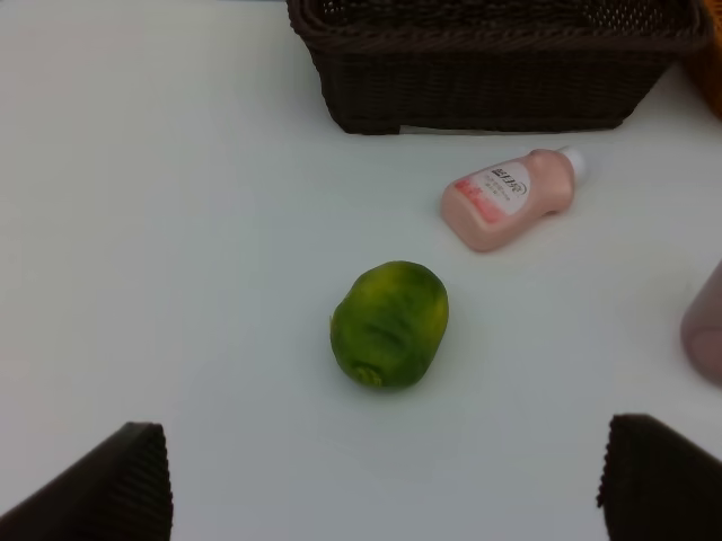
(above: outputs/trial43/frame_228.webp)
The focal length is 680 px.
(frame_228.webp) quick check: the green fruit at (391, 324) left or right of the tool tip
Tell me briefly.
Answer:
I'd say right.
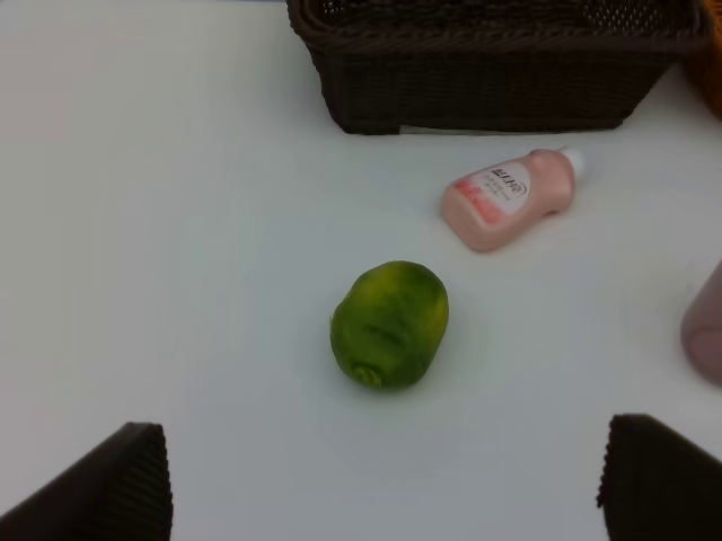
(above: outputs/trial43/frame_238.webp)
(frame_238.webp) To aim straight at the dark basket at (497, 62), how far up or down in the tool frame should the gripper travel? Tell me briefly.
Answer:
Jog 3 centimetres up.
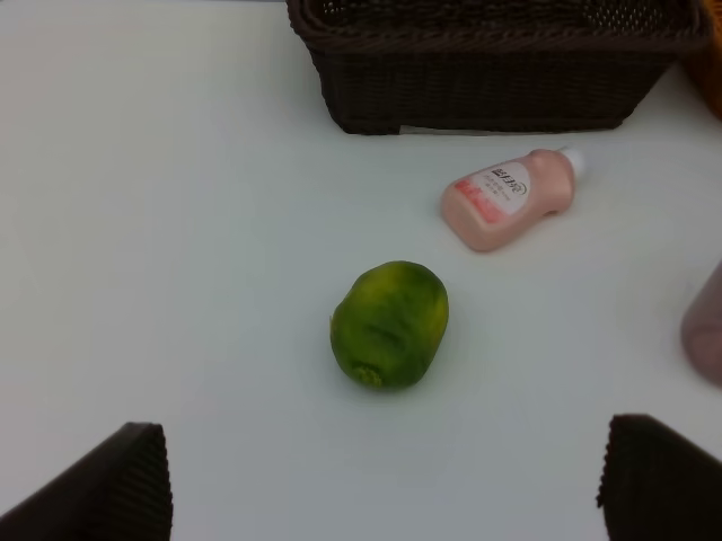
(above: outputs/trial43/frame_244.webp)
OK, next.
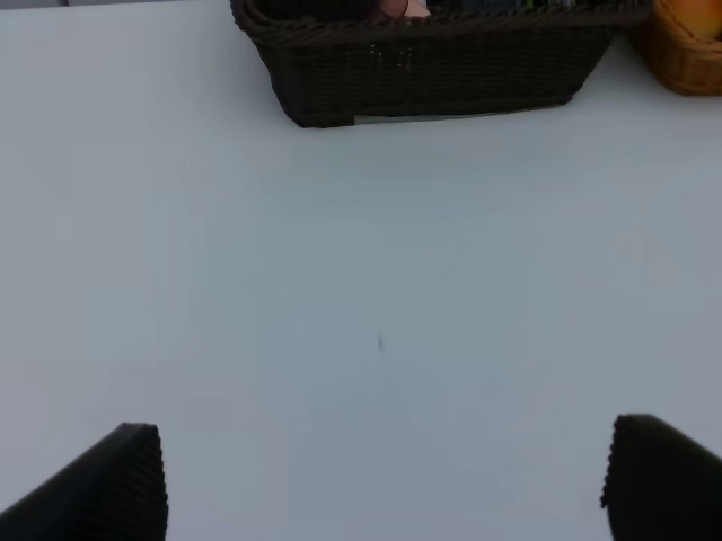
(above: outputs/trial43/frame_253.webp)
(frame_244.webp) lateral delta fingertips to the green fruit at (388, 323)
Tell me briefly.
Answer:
It's 1 centimetre to the right.
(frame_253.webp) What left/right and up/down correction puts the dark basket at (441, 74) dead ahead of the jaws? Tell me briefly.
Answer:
Approximately 5 centimetres to the right and 2 centimetres up.
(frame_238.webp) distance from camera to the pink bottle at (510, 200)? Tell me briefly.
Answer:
I'd estimate 44 centimetres.
